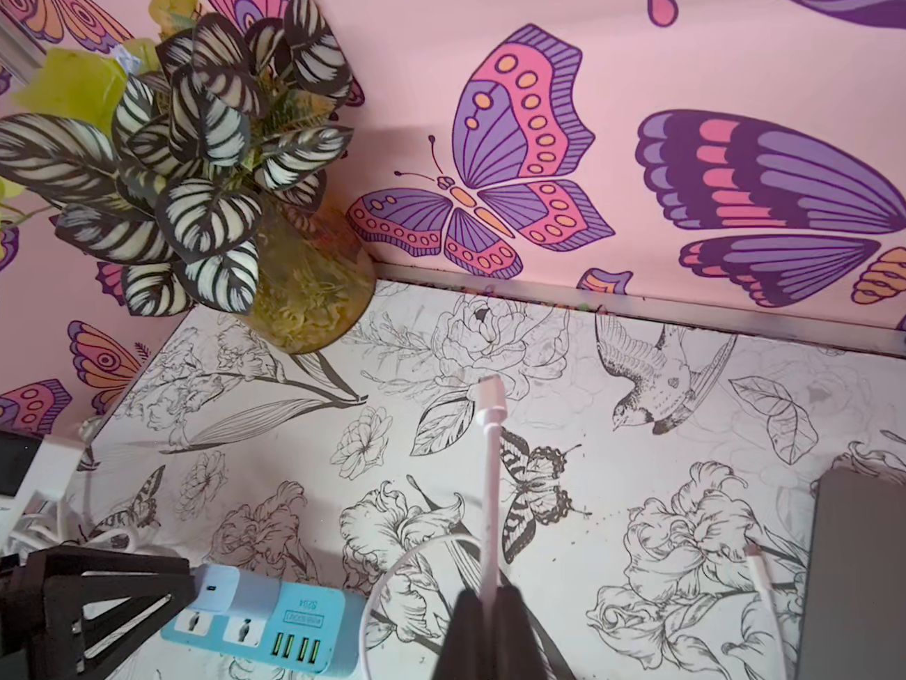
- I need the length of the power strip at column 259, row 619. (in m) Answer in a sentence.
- The longest side of the power strip at column 259, row 619 is approximately 0.109 meters.
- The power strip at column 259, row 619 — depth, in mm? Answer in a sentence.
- From where the picture was taken, the power strip at column 259, row 619 is about 337 millimeters away.
